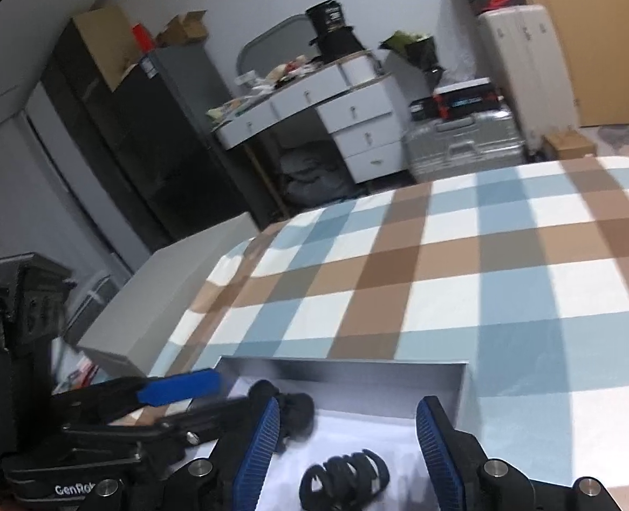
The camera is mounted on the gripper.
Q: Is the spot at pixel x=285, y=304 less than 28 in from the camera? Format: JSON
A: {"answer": true}
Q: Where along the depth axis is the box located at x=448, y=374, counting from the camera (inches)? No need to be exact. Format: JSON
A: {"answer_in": 6}
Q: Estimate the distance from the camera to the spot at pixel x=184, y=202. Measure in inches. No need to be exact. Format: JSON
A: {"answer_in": 88}
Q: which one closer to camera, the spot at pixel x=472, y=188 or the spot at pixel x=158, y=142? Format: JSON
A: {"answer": "spot at pixel x=472, y=188"}
